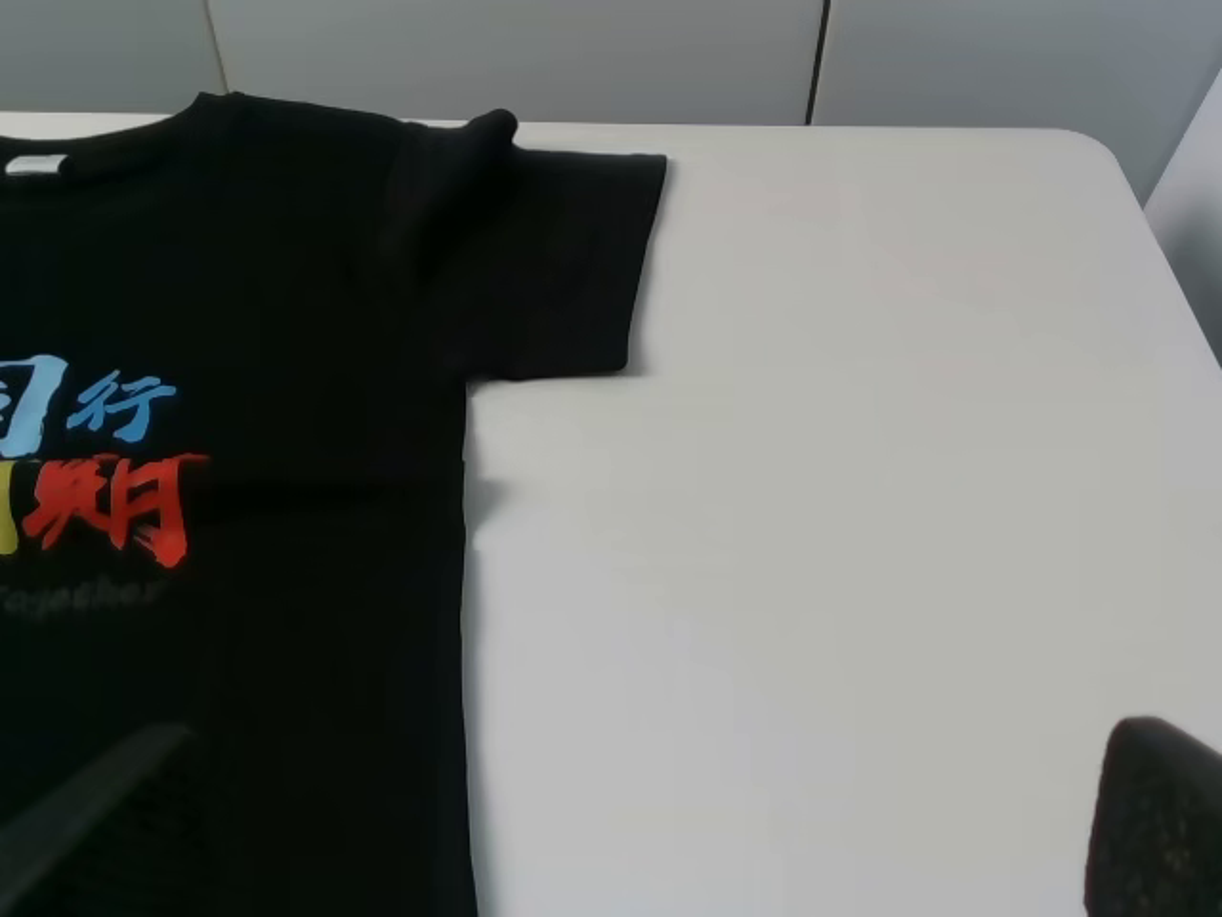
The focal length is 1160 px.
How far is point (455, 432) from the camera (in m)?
0.50
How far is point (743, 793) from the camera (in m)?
0.40
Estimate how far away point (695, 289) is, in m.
0.58
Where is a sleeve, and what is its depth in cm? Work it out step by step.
Location: (520, 247)
Opposite edges: (388, 224), (641, 276)
Span in pixels = √((641 - 388)² + (276 - 224)²) = 258 px
Actual span ≈ 13.0 cm
Depth = focal length × actual span / span in pixels = 1160 × 13.0 / 258 = 58.4 cm
